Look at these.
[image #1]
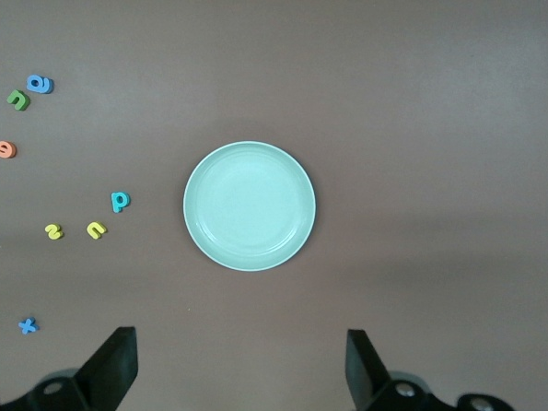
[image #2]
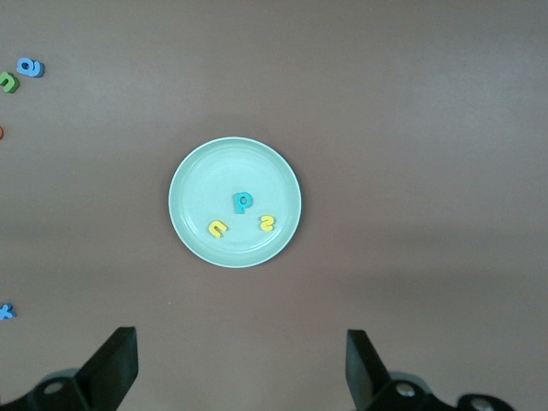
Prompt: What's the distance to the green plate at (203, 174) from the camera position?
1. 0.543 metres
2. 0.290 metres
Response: 1. 0.543 metres

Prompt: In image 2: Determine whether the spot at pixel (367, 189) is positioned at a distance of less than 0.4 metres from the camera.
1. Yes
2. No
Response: 2. No

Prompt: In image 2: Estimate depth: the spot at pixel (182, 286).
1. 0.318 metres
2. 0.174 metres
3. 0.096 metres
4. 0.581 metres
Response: 4. 0.581 metres

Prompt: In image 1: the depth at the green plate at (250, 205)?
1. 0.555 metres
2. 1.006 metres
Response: 1. 0.555 metres

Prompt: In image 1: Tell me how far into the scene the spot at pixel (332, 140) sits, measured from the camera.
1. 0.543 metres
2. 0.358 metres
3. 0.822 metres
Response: 1. 0.543 metres

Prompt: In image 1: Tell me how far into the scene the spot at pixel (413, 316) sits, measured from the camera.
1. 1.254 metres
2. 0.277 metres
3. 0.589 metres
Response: 3. 0.589 metres

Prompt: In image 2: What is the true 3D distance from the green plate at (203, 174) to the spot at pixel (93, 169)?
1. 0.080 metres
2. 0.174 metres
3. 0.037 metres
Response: 2. 0.174 metres

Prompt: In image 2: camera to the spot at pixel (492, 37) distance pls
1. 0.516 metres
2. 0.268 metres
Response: 1. 0.516 metres

